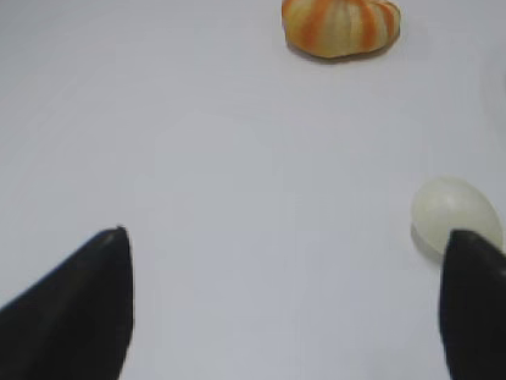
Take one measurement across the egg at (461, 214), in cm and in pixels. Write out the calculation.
Physical span: about 5.2 cm
Edge pixels: (410, 226), (493, 207)
Span in pixels = sqrt((493 - 410)^2 + (226 - 207)^2) = 85 px
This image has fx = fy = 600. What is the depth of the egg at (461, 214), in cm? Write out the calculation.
Depth = focal length * physical span / span in pixels = 600 * 5.2 / 85 = 36.7 cm
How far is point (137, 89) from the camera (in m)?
0.513
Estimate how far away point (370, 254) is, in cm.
38.6
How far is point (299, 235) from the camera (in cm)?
40.1
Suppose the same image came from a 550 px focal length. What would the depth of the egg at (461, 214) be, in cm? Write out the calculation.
Depth = focal length * physical span / span in pixels = 550 * 5.2 / 85 = 33.6 cm
